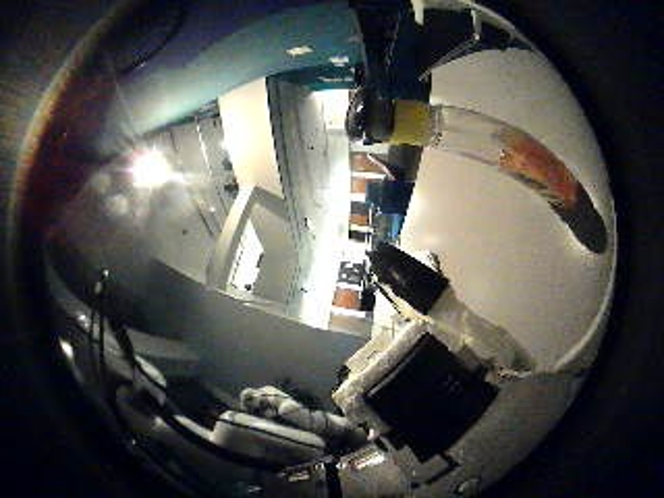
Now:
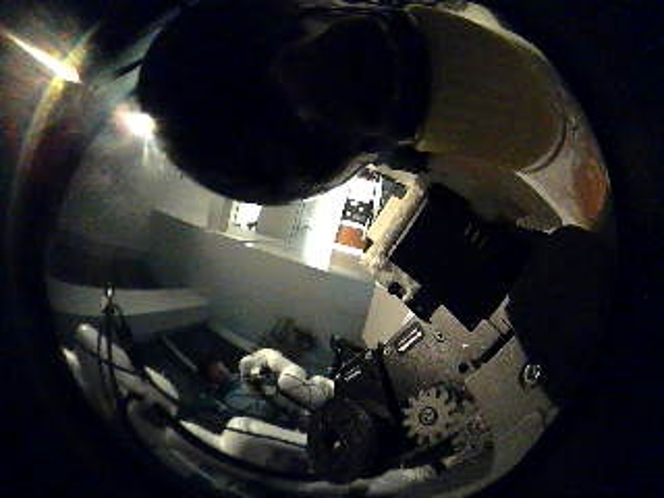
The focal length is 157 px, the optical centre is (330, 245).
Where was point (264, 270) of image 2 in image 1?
[261, 329]
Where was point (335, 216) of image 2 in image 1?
[331, 280]
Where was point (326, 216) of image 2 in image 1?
[323, 280]
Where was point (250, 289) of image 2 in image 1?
[245, 348]
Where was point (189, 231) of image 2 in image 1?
[188, 284]
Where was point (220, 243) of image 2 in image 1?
[218, 300]
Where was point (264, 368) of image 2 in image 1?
[264, 401]
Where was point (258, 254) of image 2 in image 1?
[256, 312]
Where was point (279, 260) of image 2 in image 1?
[276, 319]
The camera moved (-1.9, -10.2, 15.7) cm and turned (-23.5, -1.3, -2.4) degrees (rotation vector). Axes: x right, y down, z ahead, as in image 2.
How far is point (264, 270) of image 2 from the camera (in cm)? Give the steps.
In image 1: (261, 329)
Lens distortion: too large to triangulate
Estimated depth: about 243.3 cm
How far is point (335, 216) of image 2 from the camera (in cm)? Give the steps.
In image 1: (331, 280)
Lens distortion: small
Corrected for the turn = (331, 280) rotated by (23.5, 1.3, 2.4) degrees = (335, 215)
Shift in y = 215 - 216 = -1 px, too small to triangulate
Estimated depth: about 530.4 cm
